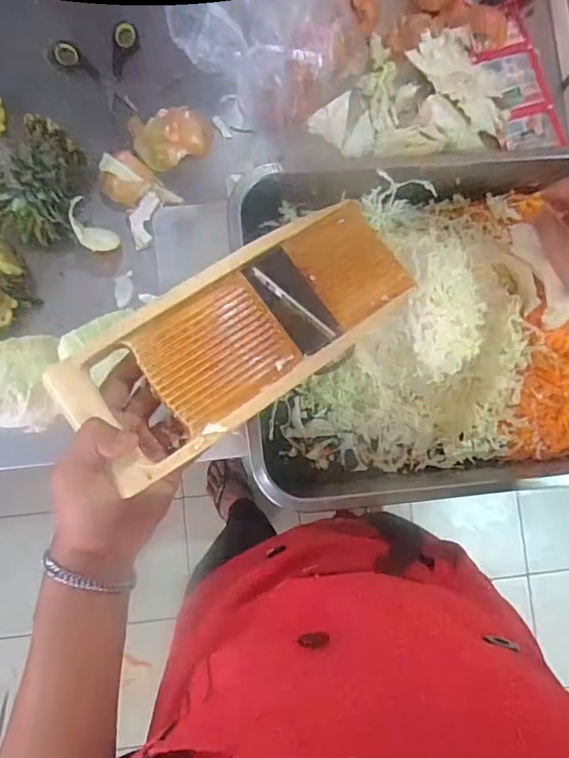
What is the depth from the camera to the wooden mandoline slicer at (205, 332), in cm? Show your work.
Edges: (72, 428), (376, 232)
Physical size across the line of sight ≈ 26.6 cm
Size in the image = √((376 − 72)² + (428 − 232)²) = 362 px
Focal length ≈ 530 px
Distance = focal length × physical size ÷ size in the image = 530 × 26.6 ÷ 362 = 38.9 cm
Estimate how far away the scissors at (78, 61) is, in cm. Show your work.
Edges: (132, 23), (132, 112)
Physical size across the line of sight ≈ 10.2 cm
Size in the image = 112 − 23 = 89 px
Distance = focal length × physical size ÷ size in the image = 530 × 10.2 ÷ 89 = 60.7 cm
